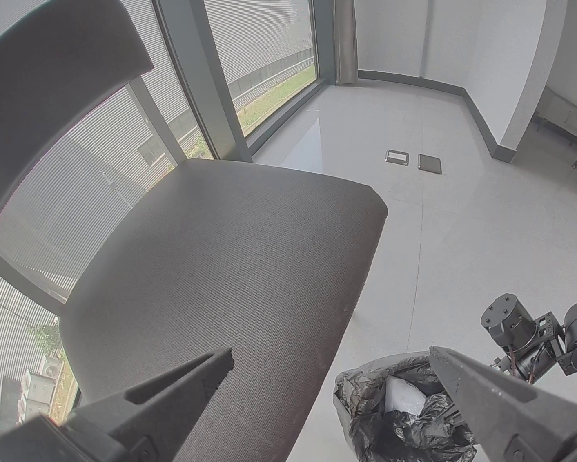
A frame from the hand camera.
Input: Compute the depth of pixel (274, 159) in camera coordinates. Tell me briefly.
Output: The estimated depth of pixel (274, 159) from the camera is 1106 millimetres.
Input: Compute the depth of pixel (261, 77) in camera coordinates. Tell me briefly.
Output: The estimated depth of pixel (261, 77) from the camera is 1146 millimetres.
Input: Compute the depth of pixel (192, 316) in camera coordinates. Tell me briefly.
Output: The estimated depth of pixel (192, 316) from the camera is 176 millimetres.
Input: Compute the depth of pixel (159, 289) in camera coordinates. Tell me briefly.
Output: The estimated depth of pixel (159, 289) from the camera is 202 millimetres.
